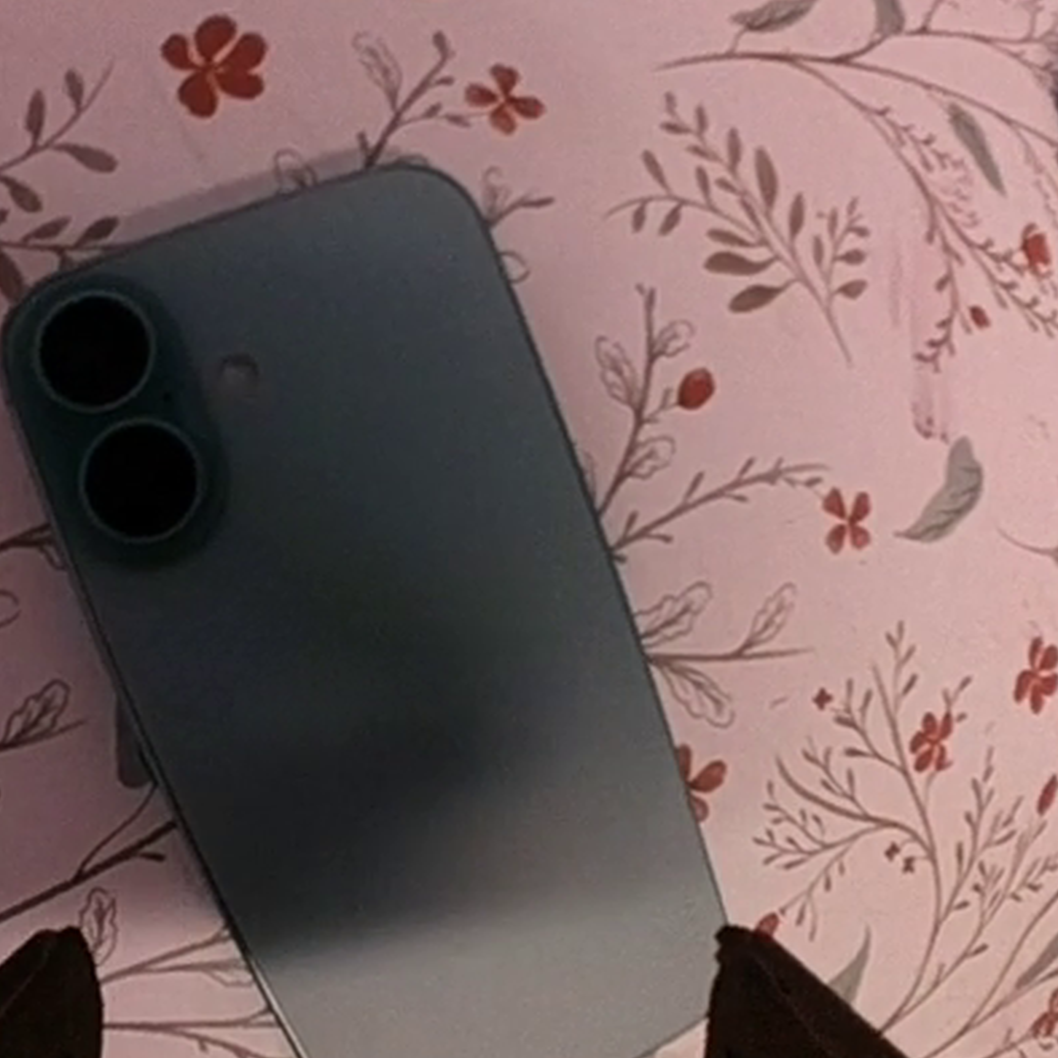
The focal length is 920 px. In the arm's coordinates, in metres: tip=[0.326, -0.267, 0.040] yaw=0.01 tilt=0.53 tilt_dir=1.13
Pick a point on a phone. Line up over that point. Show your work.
Phone: at (307, 465)
Going straight down, the gripper lands at: (349, 894)
Error right in the picture ≈ -0.006 m
Error up in the picture ≈ 0.060 m
Picture right, in the arm's axes = (cos(yaw), sin(yaw)) = (cos(0.01), sin(0.01)) = (1.000, 0.010)
Picture up, in the arm's axes = (-sin(yaw), cos(yaw)) = (-0.010, 1.000)
Move = error right × picture right + error up × picture up = -0.006 × (1.000, 0.010) + 0.060 × (-0.010, 1.000) = (-0.007, 0.060) m
New position = tip + move = (0.326, -0.267) + (-0.007, 0.060) = (0.319, -0.207) m
Distance to move = √((-0.007)² + 0.060²) = 0.060 m
Lined up before moving (within 0.02 m)? 0.060 ≥ 0.02, so no
